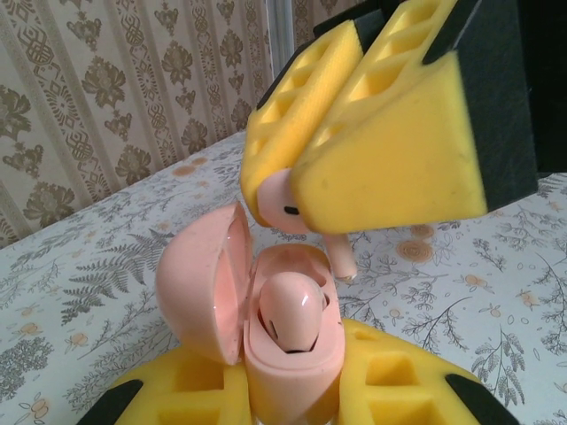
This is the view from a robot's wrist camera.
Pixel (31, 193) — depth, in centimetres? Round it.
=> 47 centimeters.
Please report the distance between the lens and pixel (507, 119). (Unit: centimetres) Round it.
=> 7 centimeters.
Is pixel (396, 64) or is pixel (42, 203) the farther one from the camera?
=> Pixel (42, 203).
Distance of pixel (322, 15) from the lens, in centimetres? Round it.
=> 72 centimeters.
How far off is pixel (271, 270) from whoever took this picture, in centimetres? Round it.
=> 9 centimeters.
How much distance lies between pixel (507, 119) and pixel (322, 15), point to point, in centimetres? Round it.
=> 76 centimeters.
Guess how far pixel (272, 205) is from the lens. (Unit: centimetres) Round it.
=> 8 centimeters.
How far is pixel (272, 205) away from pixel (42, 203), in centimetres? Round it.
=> 53 centimeters.
